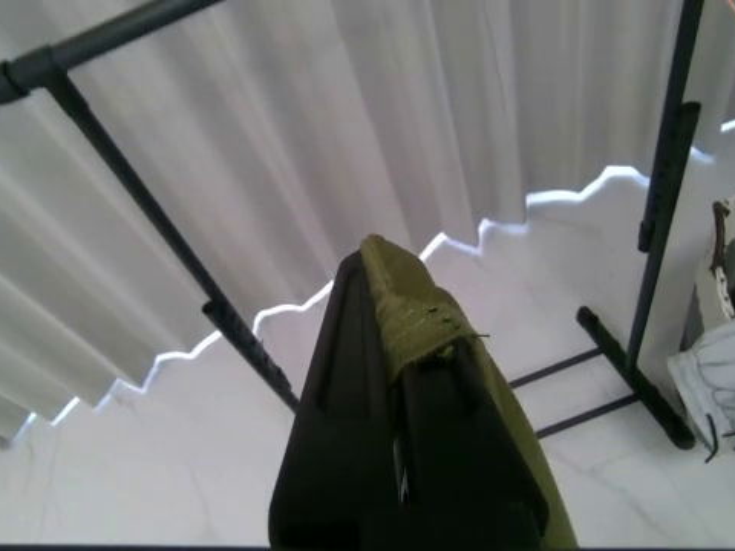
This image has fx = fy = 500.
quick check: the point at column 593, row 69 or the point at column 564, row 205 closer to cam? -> the point at column 593, row 69
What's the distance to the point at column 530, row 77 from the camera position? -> 1.3 metres
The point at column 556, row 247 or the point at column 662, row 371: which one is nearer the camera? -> the point at column 662, row 371
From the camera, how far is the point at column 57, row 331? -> 1.4 metres
